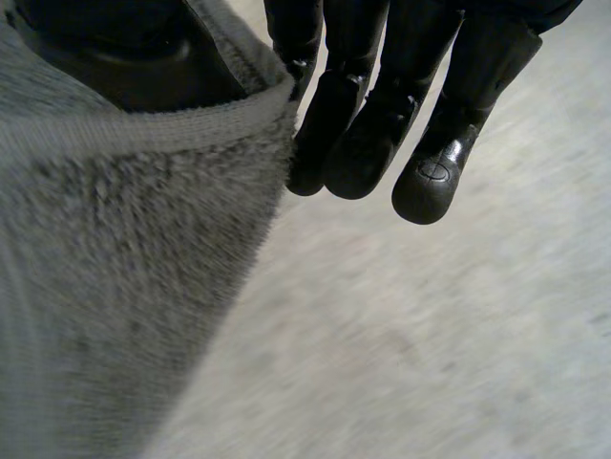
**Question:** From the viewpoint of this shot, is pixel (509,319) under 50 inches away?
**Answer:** Yep.

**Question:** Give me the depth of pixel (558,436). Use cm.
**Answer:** 50.0 centimetres.

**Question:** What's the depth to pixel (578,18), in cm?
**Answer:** 86.3 centimetres.

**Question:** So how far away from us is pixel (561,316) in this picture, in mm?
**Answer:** 569 millimetres.

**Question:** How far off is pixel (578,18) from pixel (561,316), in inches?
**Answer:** 28.6 inches.

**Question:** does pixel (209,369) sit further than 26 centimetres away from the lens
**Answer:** Yep.

